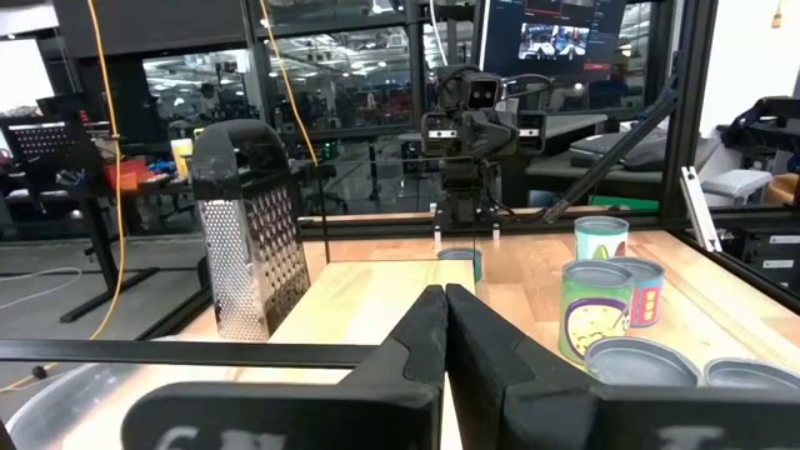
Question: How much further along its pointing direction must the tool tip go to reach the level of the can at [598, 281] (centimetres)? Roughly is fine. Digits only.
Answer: 25

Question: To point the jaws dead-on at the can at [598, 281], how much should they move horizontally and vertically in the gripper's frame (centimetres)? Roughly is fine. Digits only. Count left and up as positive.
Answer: (-17, -12)

